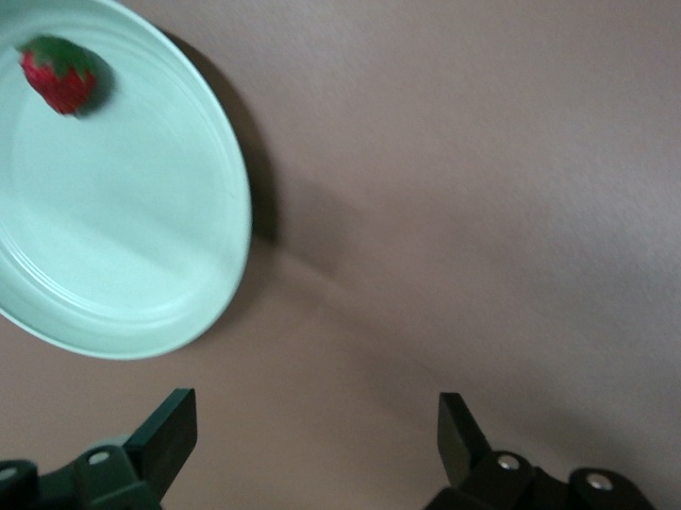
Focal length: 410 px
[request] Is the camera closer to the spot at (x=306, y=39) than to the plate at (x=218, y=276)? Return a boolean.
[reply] true
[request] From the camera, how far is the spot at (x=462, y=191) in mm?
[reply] 214 millimetres
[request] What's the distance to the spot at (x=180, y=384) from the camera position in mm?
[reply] 282 millimetres
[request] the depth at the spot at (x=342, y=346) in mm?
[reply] 254 millimetres
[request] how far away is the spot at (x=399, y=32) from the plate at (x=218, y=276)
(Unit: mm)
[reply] 159 millimetres
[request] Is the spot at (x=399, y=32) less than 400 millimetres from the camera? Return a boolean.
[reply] true
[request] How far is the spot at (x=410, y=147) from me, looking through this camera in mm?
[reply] 210 millimetres
